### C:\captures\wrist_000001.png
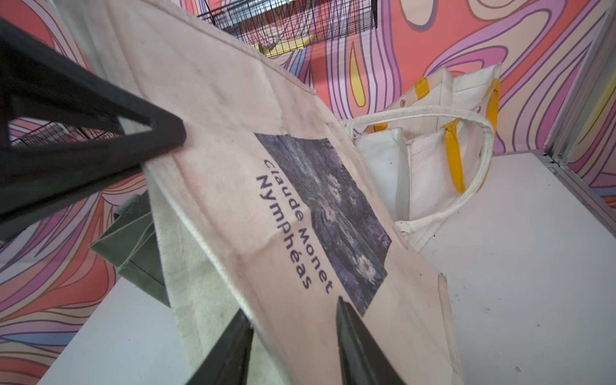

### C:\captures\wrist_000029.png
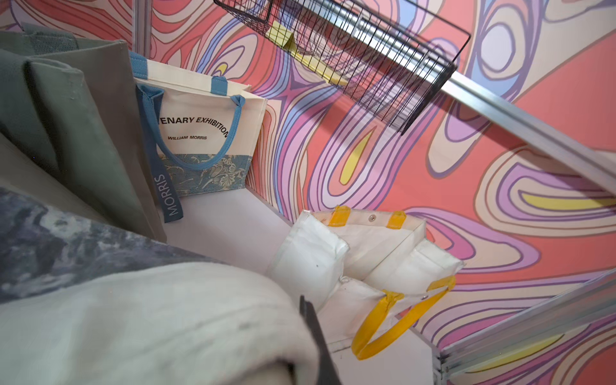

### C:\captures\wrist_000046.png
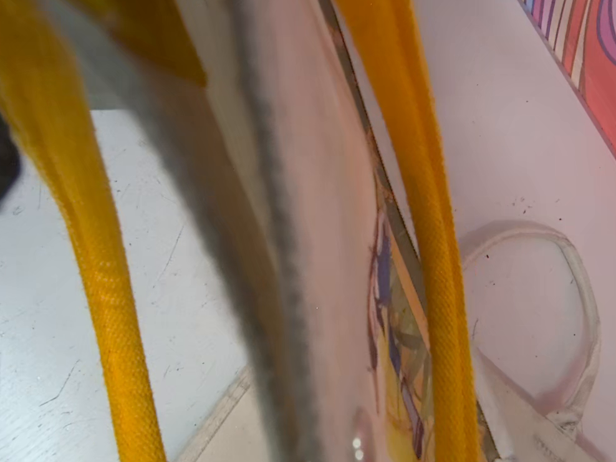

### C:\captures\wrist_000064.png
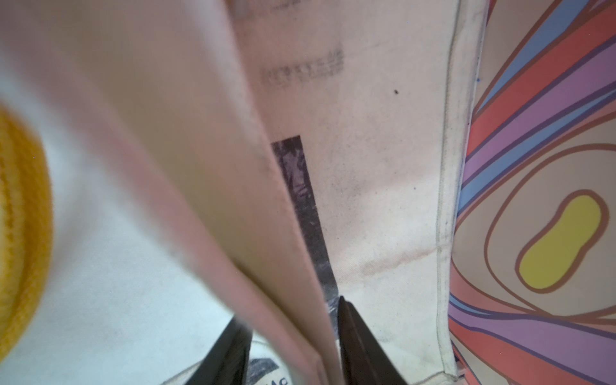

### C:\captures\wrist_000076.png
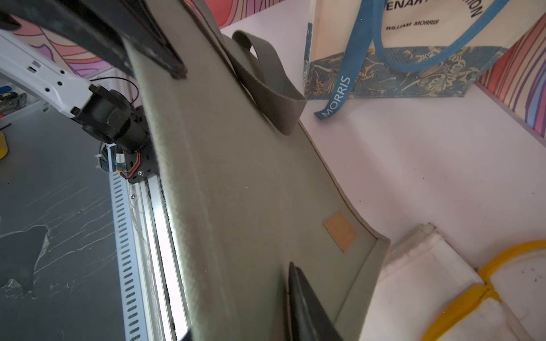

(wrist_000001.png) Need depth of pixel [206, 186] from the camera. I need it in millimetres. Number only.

115

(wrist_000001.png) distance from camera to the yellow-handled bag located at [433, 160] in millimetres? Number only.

362

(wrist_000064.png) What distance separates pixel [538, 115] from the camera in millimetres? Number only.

162

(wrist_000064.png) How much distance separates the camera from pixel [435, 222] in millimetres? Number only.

176

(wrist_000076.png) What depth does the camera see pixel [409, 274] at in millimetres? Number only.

316

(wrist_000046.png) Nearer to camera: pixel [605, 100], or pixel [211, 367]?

pixel [211, 367]

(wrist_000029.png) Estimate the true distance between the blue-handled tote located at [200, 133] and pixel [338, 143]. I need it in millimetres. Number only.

320

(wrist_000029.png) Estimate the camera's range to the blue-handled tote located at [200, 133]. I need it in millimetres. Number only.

467

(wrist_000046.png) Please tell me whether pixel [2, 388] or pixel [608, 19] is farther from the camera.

pixel [608, 19]

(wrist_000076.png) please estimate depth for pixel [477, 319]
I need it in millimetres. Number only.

288

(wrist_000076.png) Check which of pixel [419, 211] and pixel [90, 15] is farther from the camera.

pixel [419, 211]

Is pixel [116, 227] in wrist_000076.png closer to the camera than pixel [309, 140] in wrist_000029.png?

yes

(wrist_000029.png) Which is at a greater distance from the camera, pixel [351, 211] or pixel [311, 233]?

pixel [351, 211]

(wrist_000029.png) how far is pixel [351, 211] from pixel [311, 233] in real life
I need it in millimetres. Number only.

101

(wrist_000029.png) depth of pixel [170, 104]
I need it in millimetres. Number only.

384

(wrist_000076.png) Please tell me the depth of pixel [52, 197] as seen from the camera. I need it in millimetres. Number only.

458

